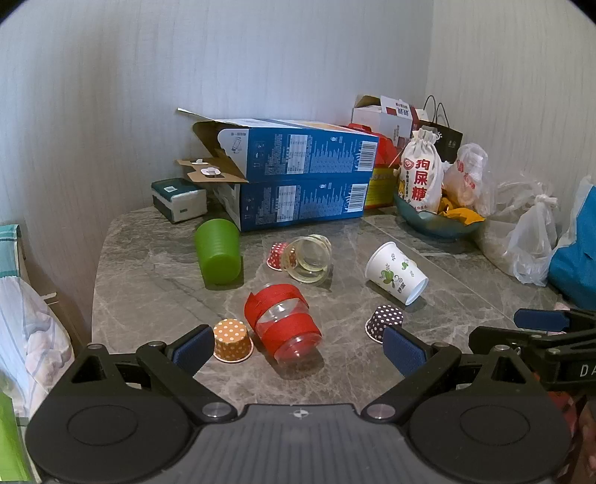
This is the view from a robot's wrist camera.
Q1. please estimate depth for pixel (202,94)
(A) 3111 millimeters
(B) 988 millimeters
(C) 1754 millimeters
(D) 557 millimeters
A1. D

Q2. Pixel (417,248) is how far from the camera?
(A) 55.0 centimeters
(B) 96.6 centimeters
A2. A

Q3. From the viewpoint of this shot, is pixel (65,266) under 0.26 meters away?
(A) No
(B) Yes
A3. A

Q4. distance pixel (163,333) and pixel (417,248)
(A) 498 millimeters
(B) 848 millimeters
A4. A

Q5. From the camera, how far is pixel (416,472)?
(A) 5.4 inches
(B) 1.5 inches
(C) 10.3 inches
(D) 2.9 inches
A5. B

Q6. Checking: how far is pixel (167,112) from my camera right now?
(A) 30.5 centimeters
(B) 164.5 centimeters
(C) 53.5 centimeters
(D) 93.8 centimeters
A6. C

